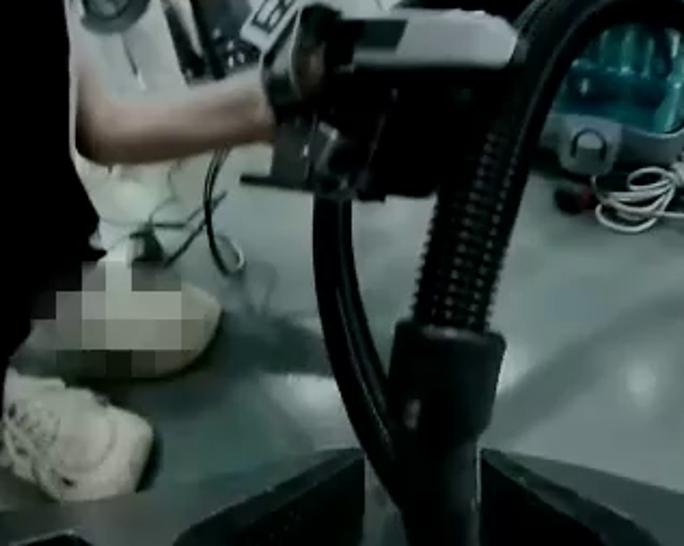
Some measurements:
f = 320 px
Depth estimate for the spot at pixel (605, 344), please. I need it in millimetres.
The depth is 229 millimetres.
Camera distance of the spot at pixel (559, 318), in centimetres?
About 26.2 centimetres from the camera.
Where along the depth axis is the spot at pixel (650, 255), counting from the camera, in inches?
Approximately 10.8 inches.
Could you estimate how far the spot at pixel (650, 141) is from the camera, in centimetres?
That's 30.0 centimetres.
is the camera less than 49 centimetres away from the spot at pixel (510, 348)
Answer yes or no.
Yes.
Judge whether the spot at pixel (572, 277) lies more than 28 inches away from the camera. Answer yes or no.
No.
